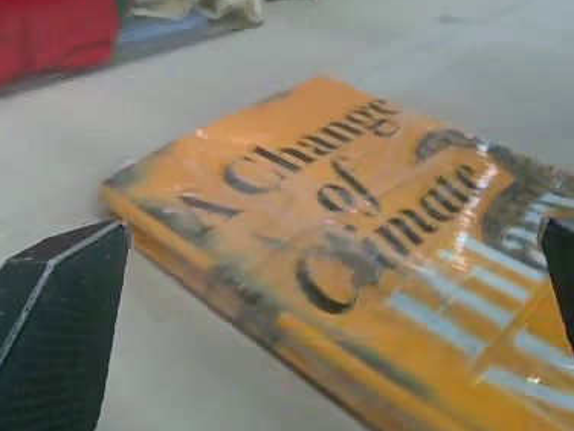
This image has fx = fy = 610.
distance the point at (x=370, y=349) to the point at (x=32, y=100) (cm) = 28.7
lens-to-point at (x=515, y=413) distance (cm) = 16.3
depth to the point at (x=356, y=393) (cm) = 18.2
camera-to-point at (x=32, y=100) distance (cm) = 37.1
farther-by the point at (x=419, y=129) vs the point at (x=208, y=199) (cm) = 5.4
